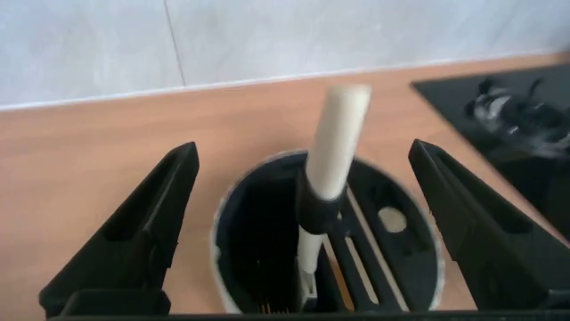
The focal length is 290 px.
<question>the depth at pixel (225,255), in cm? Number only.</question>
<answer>17.5</answer>
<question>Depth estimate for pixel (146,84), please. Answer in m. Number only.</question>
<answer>0.584</answer>
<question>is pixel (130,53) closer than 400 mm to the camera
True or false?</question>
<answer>False.</answer>
